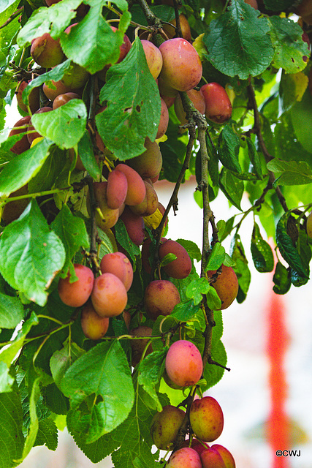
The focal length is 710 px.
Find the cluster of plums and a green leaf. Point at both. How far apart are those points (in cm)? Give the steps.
Cluster of plums: pixel (197, 416), depth ~ 62.5 cm
Green leaf: pixel (129, 106), depth ~ 59.2 cm
Offset across the image ~ 27.4 cm
Depth offset = 62.5 - 59.2 = 3.3 cm
Distance = sqrt(offset across the image**2 + depth offset**2) = sqrt(27.4**2 + 3.3**2) = 27.6 cm
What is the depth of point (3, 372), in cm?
54.9
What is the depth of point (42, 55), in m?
0.619
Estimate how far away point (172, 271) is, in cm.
69.7
